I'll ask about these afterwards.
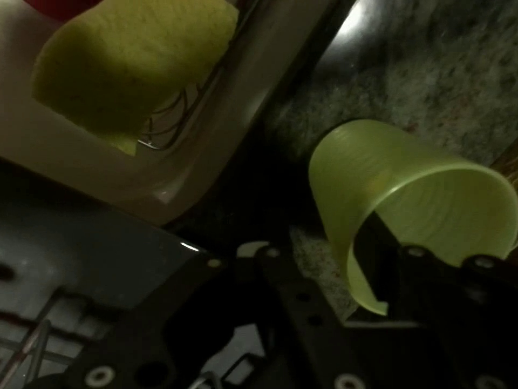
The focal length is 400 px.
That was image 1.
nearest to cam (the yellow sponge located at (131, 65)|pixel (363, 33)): pixel (363, 33)
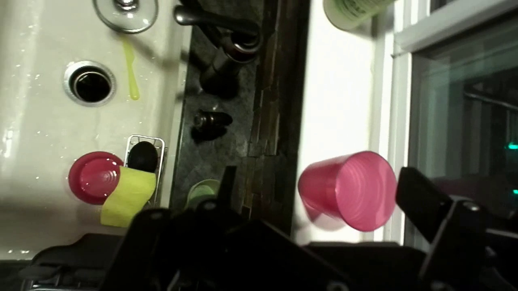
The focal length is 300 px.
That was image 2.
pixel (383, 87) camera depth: 38.6 centimeters
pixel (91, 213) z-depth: 68.2 centimeters
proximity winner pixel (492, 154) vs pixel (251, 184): pixel (492, 154)
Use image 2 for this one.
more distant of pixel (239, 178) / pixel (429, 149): pixel (239, 178)
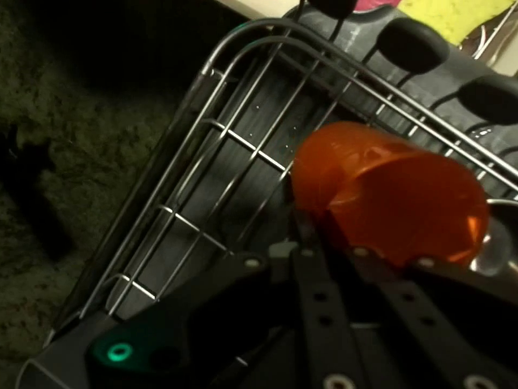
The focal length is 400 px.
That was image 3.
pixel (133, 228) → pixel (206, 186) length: 7.4 centimeters
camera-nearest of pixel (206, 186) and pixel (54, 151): pixel (206, 186)
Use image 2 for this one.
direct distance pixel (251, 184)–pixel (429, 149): 31.6 centimeters
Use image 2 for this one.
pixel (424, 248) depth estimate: 34.6 centimeters
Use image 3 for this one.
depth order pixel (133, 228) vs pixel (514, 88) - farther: pixel (133, 228)
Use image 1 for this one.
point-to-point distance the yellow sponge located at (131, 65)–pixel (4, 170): 9.7 centimeters
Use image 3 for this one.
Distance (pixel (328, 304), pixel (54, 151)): 41.0 centimeters
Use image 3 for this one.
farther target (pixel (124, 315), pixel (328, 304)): pixel (124, 315)
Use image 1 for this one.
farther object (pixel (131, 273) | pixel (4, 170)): pixel (131, 273)
